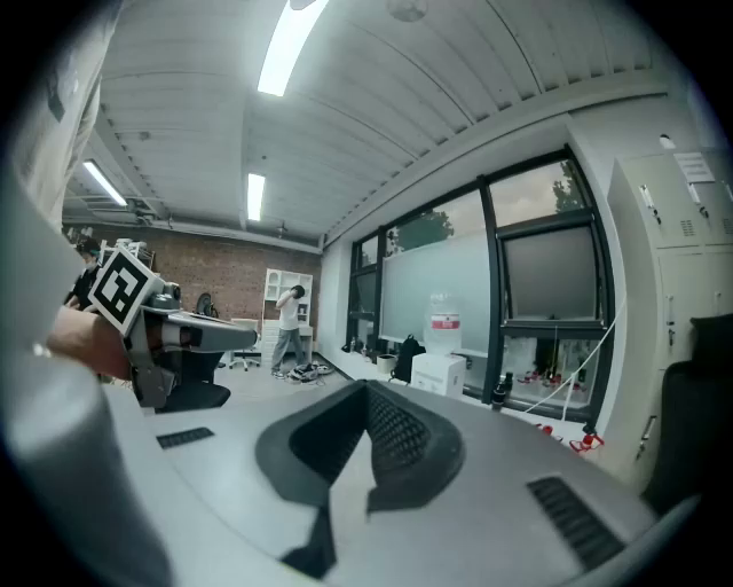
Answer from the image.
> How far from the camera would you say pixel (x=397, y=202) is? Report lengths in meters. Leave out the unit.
2.14
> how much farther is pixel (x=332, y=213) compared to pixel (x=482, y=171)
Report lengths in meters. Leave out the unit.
1.60
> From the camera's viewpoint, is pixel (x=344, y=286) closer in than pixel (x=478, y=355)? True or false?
False
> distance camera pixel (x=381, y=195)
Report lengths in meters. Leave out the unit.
2.18
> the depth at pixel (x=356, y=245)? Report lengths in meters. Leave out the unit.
3.49
